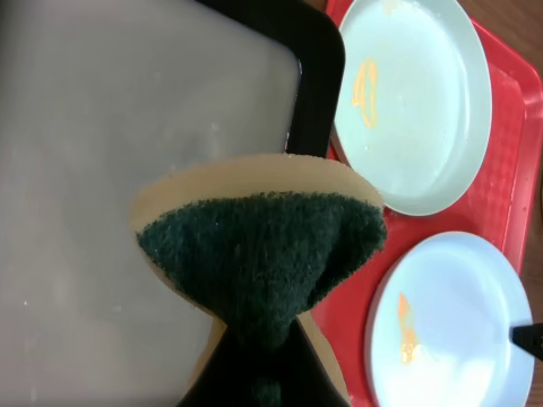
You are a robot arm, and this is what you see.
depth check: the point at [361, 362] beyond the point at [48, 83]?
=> yes
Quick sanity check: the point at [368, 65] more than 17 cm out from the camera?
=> yes
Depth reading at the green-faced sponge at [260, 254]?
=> ~7.3 cm
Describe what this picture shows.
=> A gripper squeezes a sponge with a dark green face above a grey surface with a black rim, beside a red tray holding two pale plates with orange-yellow smears.
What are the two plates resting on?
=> A red tray
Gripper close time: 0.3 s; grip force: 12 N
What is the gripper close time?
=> The gripper close time is 0.3 s.
